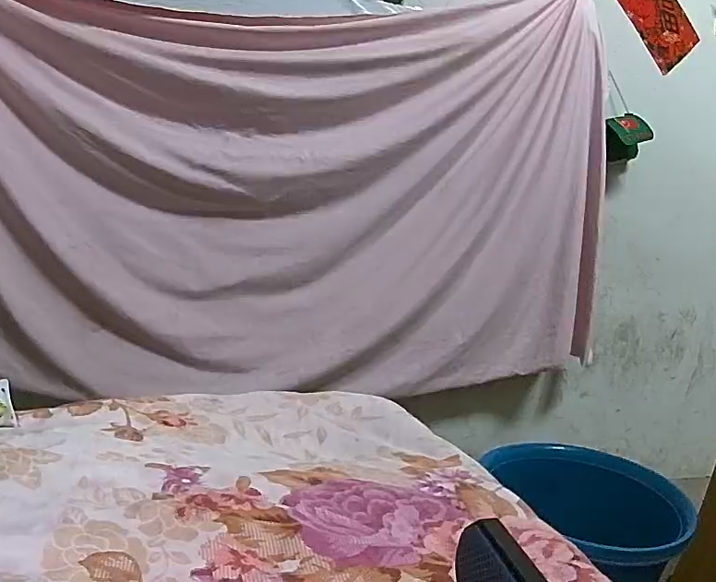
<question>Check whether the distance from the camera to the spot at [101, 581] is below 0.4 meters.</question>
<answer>yes</answer>
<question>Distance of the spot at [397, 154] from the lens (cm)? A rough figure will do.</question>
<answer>136 centimeters</answer>
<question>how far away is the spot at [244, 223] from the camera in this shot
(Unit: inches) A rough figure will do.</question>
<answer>50 inches</answer>
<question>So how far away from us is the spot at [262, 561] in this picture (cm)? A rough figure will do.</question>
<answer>26 centimeters</answer>
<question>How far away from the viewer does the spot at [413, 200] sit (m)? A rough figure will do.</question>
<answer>1.39 meters</answer>
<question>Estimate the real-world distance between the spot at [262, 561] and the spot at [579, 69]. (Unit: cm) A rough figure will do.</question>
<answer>158 centimeters</answer>
